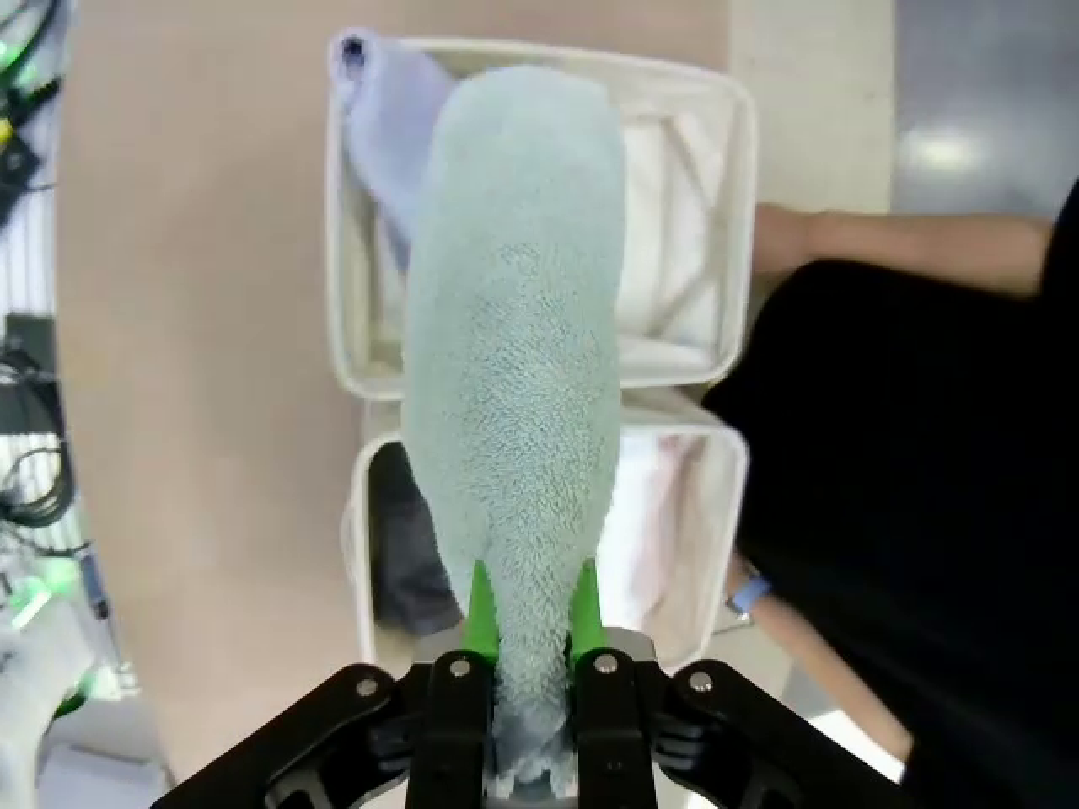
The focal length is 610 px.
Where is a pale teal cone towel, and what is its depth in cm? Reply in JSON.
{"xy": [515, 371], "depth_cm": 15.1}
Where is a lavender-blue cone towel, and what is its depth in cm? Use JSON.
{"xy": [386, 127], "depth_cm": 27.8}
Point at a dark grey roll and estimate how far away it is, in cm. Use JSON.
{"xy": [407, 548], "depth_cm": 46.1}
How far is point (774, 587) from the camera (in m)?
0.551
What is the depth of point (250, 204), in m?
0.428
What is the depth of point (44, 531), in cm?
59.0
